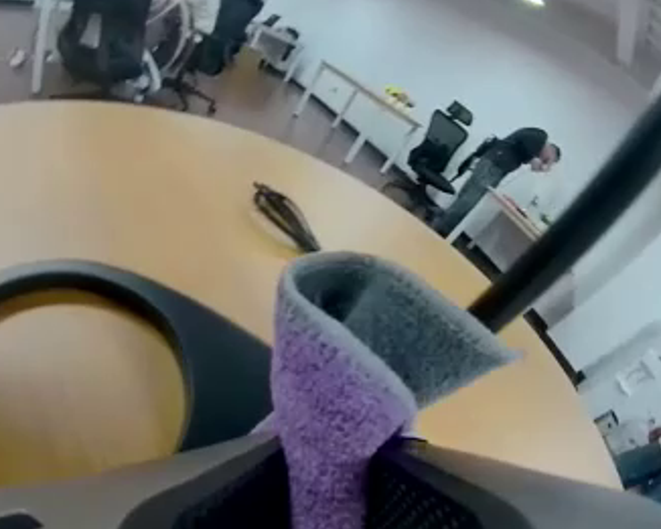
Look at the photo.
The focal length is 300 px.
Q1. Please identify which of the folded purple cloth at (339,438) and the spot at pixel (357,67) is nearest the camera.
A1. The folded purple cloth at (339,438).

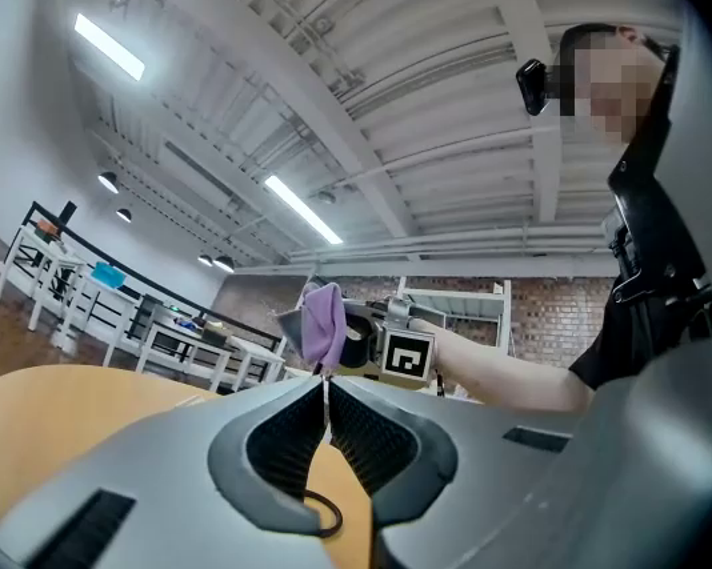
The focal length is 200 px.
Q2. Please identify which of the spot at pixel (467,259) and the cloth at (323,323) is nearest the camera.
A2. The cloth at (323,323).

